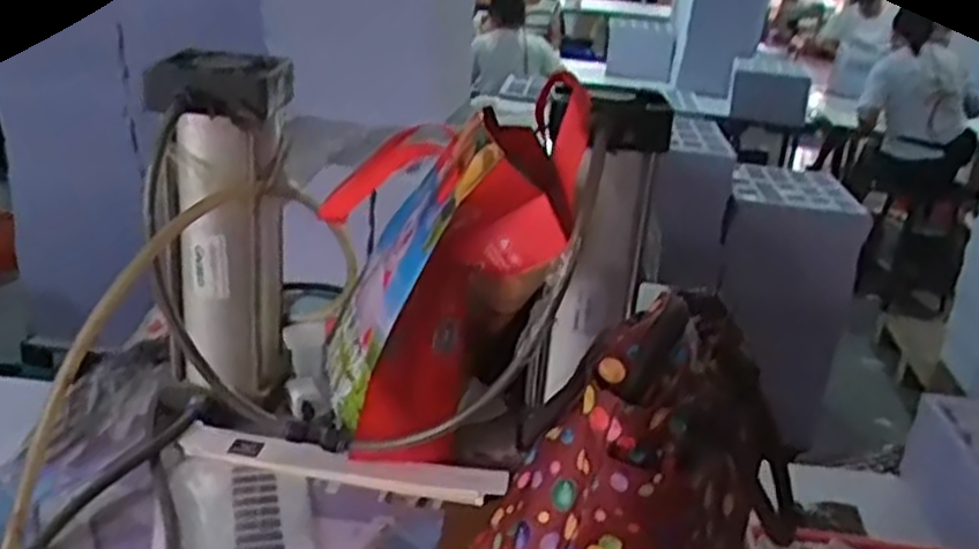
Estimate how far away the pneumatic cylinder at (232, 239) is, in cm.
74.9
